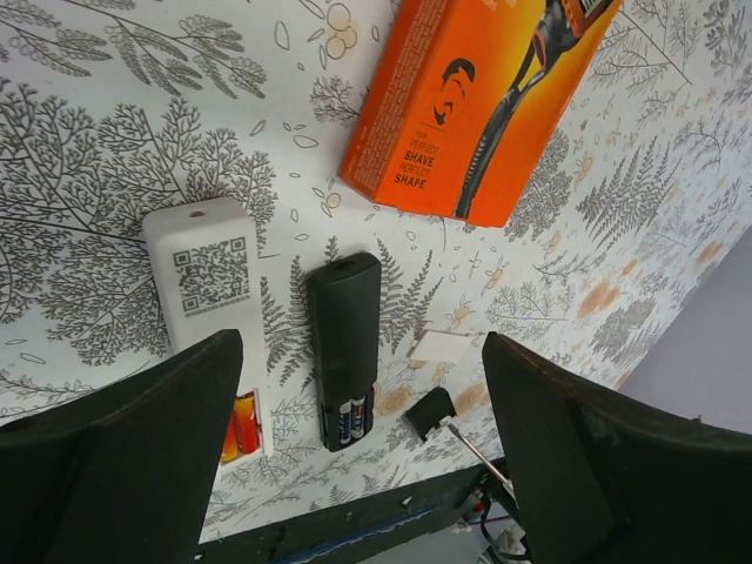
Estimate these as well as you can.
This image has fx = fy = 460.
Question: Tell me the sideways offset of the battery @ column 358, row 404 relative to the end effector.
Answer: Roughly 0.4 cm left for the battery @ column 358, row 404.

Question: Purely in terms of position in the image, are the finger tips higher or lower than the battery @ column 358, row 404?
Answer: In the image, the finger tips appear higher than the battery @ column 358, row 404.

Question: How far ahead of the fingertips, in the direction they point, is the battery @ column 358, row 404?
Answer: 4.6 cm in the pointing direction.

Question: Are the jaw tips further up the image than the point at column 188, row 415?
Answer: Yes.

